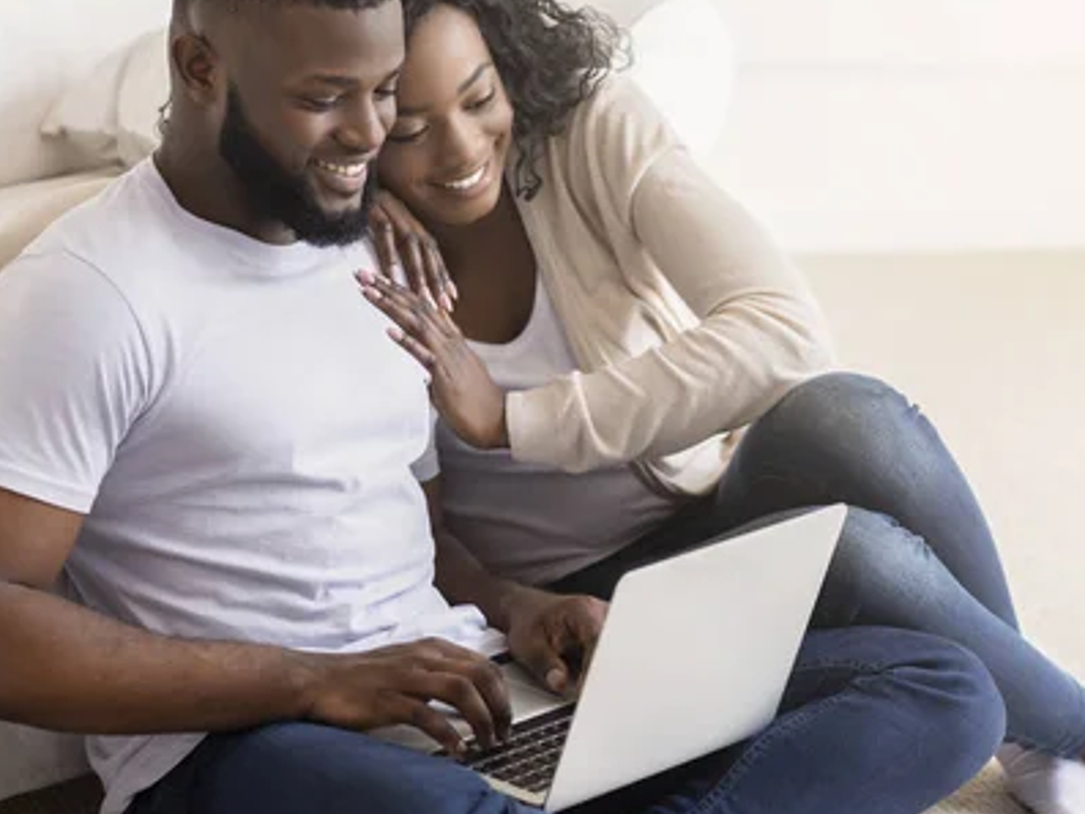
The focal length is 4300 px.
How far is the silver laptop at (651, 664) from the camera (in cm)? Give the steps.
Edge pixels: (469, 767), (845, 509)
Physical size: about 32.1 cm
Size in pixels = sqrt((845 - 469)^2 + (767 - 509)^2) = 456 px
Distance from the camera = focal length * physical size / size in pixels = 4300 * 32.1 / 456 = 302.7 cm
